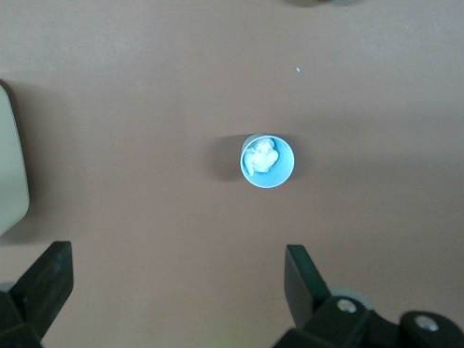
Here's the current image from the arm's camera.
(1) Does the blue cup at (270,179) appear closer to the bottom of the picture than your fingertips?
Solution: no
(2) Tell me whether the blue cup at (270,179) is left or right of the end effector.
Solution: right
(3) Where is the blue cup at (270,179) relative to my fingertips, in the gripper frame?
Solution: right: 0.114 m; down: 0.050 m; forward: 0.383 m
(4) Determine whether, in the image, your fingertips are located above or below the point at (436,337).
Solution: above
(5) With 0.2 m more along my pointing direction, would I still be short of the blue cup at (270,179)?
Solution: yes
